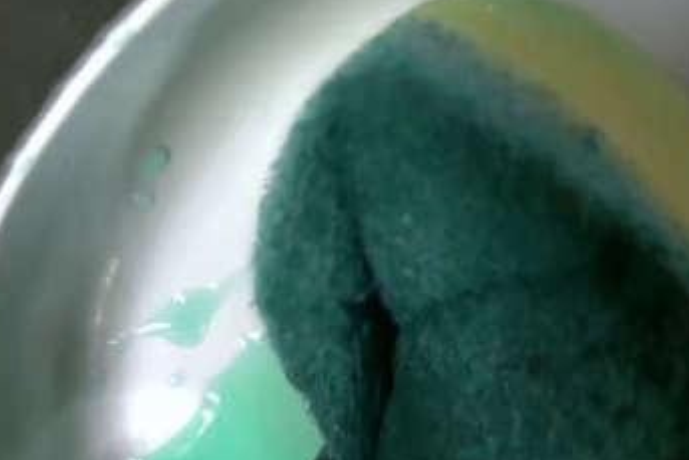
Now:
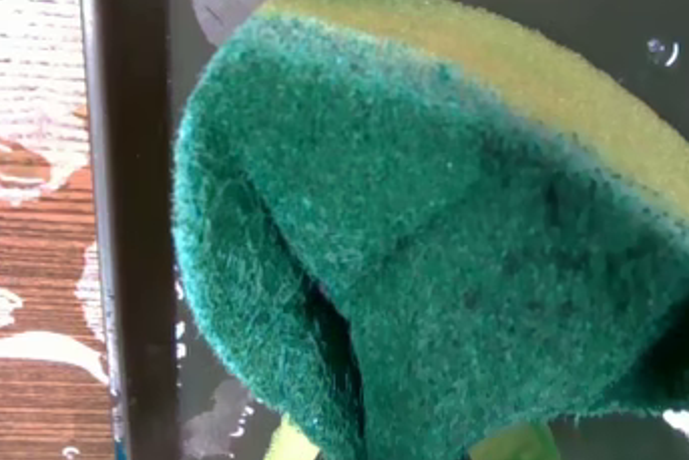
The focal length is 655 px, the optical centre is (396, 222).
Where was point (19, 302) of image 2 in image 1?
out of view
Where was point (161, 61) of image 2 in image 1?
out of view
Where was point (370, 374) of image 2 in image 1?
moved
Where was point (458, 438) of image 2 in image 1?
moved
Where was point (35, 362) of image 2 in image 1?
out of view
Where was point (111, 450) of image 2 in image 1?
out of view
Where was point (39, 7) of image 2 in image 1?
out of view
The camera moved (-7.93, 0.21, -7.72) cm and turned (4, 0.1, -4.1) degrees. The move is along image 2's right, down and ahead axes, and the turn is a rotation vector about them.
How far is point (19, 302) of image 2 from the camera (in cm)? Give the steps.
In image 1: out of view, so can't triangulate
Depth by eye ≈ 16.4 cm
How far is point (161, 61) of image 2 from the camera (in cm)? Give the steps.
In image 1: out of view, so can't triangulate
Depth by eye ≈ 14.2 cm
